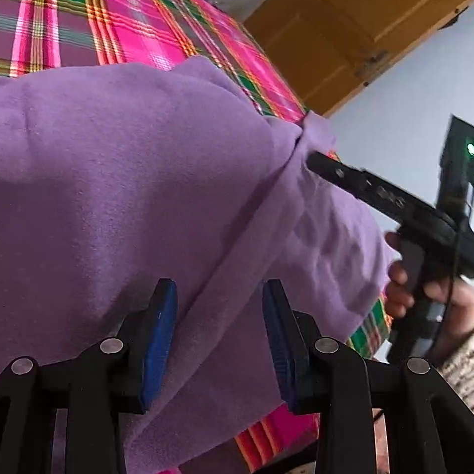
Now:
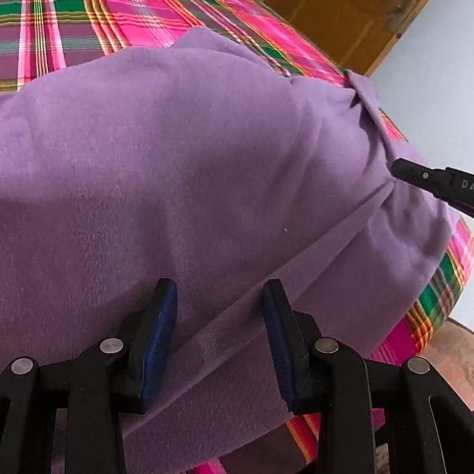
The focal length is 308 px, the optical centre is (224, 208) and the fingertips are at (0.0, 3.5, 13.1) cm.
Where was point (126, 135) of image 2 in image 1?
[127, 151]
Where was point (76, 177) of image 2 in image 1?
[75, 186]
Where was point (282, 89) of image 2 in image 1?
[261, 129]
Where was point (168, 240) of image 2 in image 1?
[152, 257]
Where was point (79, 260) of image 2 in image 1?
[69, 268]
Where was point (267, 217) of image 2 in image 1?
[237, 244]
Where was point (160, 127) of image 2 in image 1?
[158, 149]
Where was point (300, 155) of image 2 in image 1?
[269, 192]
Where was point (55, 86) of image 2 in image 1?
[60, 84]
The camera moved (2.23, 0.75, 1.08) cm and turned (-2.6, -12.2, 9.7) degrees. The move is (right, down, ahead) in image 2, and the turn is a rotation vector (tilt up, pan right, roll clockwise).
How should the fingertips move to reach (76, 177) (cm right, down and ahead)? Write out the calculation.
Same point in image 1: (75, 186)
Lens distortion: significant, but it mostly cancels in the depth
With the camera's turn undone = (75, 186) rotated by (2.6, 12.2, -9.7) degrees = (146, 192)
Disparity in x = 146 - 76 = 70 px
Pixels from centre = 146 - 224 = -78 px
Depth = (focal length × move right - pixels from centre × move ahead) / disparity = (308 × 2.23 - (-78) × 1.08) / 70 = (686.84 - (-84.24)) / 70 = 771.08 / 70 = 11.0 cm
Right of the camera ≈ -5.8 cm
Down from the camera ≈ -1.2 cm
From the fingertips = (right, down, depth) - fingertips = (-5.8, -1.2, 11.0) - (0.0, 3.5, 13.1) = (-5.8, -4.7, -2.1) cm
Is that point where the fingertips would close? no
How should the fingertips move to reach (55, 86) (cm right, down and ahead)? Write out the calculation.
Same point in image 1: (60, 84)
Lens distortion: significant, but it mostly cancels in the depth
With the camera's turn undone = (60, 84) rotated by (2.6, 12.2, -9.7) degrees = (117, 102)
Disparity in x = 117 - 55 = 62 px
Pixels from centre = 117 - 224 = -107 px
Depth = (focal length × move right - pixels from centre × move ahead) / disparity = (308 × 2.23 - (-107) × 1.08) / 62 = (686.84 - (-115.56)) / 62 = 802.4 / 62 = 12.9 cm
Right of the camera ≈ -8.4 cm
Down from the camera ≈ -6.2 cm
From the fingertips = (right, down, depth) - fingertips = (-8.4, -6.2, 12.9) - (0.0, 3.5, 13.1) = (-8.4, -9.7, -0.2) cm
Is that point where the fingertips would close? no
